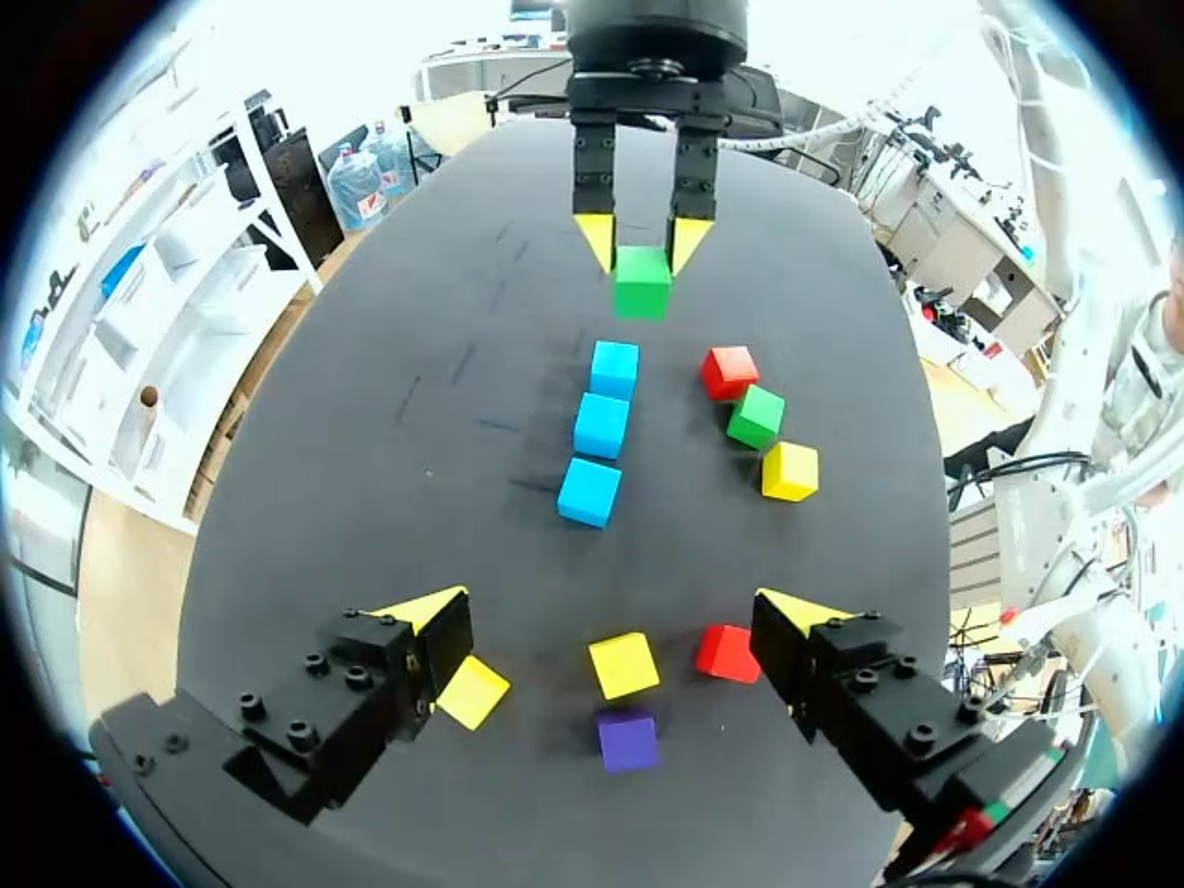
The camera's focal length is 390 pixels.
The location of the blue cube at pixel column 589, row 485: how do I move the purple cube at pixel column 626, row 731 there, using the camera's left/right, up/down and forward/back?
0.8 inches left, 5.1 inches up and 2.2 inches forward.
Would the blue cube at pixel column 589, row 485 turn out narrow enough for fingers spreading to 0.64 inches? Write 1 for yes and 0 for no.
0
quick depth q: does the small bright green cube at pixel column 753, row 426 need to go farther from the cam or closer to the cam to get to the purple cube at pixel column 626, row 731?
Closer.
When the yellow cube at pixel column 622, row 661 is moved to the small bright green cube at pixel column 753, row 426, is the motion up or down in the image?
Up.
